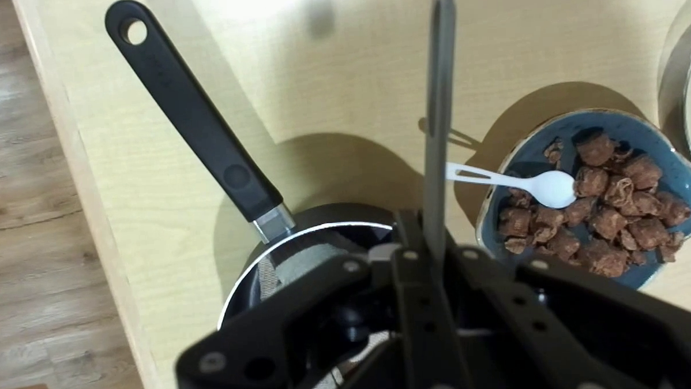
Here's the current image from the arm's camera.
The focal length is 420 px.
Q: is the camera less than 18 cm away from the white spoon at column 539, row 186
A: nope
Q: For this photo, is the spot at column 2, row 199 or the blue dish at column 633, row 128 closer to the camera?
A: blue dish at column 633, row 128
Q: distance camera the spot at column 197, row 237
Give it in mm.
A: 389
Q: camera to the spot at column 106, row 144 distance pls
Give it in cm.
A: 37.0
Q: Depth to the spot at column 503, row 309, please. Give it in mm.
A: 96
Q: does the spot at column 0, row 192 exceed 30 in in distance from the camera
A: yep
